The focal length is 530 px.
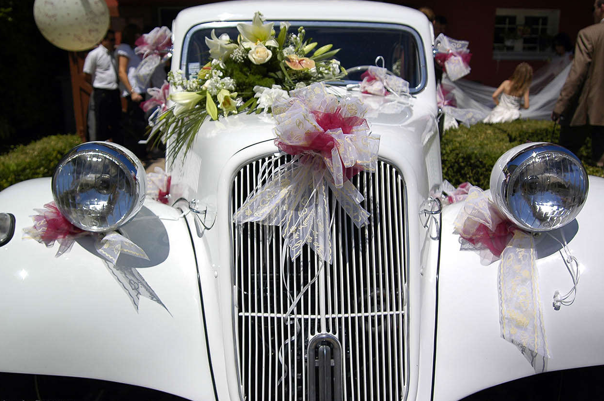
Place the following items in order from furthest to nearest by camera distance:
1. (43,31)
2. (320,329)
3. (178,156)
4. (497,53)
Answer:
(497,53) → (43,31) → (178,156) → (320,329)

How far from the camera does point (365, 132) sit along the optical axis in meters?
1.80

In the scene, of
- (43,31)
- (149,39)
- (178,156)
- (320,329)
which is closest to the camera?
(320,329)

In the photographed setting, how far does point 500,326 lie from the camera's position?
1.80 meters

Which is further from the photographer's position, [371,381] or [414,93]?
[414,93]

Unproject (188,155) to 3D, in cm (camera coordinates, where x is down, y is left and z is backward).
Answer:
(-21, 53, -249)

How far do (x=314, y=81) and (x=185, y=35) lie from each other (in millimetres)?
977

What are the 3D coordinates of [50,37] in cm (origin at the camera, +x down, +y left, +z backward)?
(-159, 244, -514)

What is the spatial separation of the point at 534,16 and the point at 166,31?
9.86 m

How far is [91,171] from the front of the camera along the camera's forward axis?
1.80m

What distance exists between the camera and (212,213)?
199cm

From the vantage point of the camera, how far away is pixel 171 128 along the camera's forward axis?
2.93 metres

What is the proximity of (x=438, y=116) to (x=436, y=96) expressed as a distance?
147 millimetres

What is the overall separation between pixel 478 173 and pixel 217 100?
119 inches

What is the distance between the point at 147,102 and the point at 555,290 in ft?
8.74

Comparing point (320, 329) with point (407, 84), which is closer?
point (320, 329)

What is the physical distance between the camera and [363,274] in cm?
186

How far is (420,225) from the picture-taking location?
1.97 m

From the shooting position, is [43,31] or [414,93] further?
[43,31]

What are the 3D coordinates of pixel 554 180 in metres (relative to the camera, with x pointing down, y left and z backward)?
(-0.06, -0.83, -1.75)

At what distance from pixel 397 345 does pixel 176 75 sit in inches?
65.4

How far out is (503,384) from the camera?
85.1 inches

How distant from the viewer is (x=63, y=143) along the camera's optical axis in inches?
225
